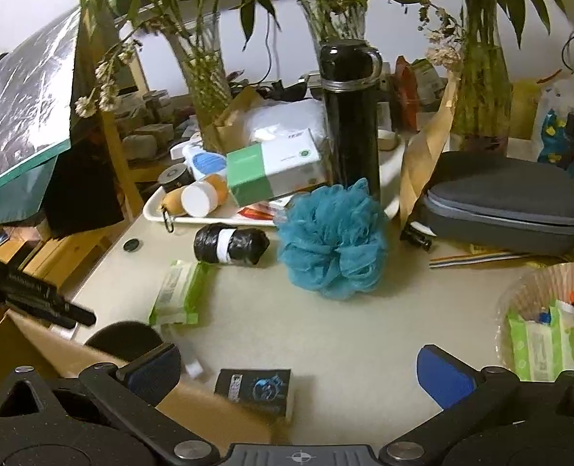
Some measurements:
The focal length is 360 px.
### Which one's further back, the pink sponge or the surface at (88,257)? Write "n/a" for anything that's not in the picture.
n/a

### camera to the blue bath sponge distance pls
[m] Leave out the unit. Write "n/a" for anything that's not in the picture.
0.379

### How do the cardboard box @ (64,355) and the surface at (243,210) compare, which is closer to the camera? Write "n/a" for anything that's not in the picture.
cardboard box @ (64,355)

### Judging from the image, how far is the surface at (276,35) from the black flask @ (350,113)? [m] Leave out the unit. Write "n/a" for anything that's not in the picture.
0.804

